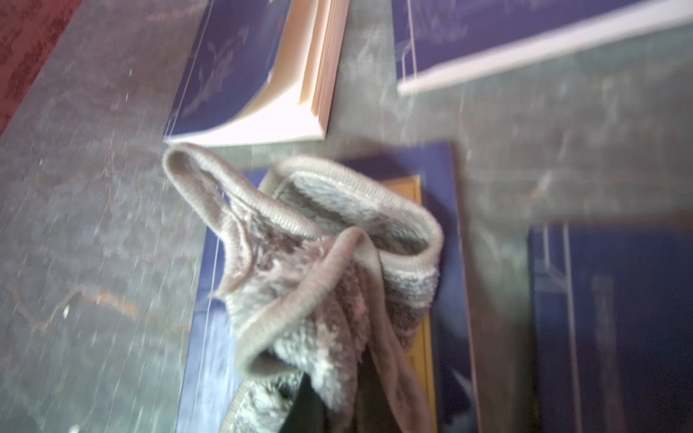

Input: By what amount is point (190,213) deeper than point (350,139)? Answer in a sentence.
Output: The front-to-back separation from point (350,139) back to point (190,213) is 3.1 centimeters.
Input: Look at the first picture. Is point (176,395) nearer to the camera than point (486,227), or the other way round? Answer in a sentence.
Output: Measured from the camera, the closer of point (486,227) and point (176,395) is point (486,227).
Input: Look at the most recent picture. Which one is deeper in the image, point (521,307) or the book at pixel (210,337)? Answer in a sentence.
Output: Of the book at pixel (210,337) and point (521,307), the camera is farther from the book at pixel (210,337).
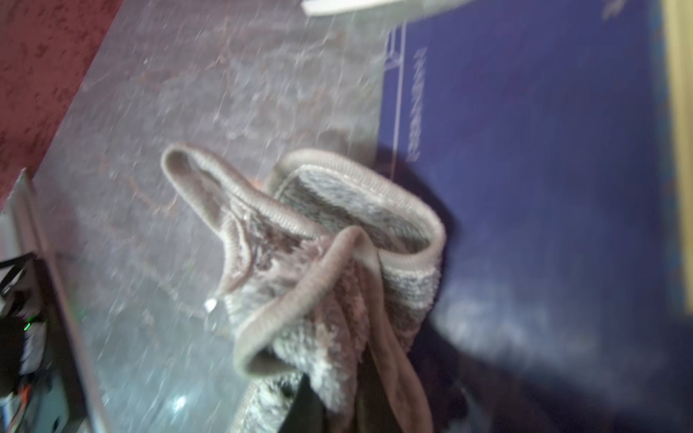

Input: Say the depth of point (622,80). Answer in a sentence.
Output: In this image, the depth of point (622,80) is roughly 7.7 centimeters.
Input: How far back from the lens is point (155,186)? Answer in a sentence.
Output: Point (155,186) lies at roughly 20.8 centimeters from the camera.
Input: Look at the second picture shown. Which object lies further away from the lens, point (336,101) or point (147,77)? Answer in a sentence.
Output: Comparing how far point (336,101) and point (147,77) are from the camera, the farther is point (147,77).
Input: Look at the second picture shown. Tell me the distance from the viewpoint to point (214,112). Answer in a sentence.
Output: The distance between the camera and point (214,112) comes out to 19.1 centimeters.
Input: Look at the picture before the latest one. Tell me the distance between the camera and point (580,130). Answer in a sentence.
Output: The estimated depth of point (580,130) from the camera is 9.8 centimeters.
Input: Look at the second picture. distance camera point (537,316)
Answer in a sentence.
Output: Point (537,316) sits 7.7 centimeters from the camera.
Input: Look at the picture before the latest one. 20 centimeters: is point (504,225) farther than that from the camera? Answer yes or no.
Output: no
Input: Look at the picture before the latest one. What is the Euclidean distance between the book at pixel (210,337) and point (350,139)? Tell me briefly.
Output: Straight-line distance, the book at pixel (210,337) to point (350,139): 12.5 centimeters.
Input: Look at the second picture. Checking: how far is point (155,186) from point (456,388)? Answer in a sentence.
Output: Between point (155,186) and point (456,388), the distance is 24.8 centimeters.
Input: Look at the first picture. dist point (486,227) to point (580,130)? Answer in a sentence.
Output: A straight line from point (486,227) to point (580,130) would be 5.2 centimeters long.
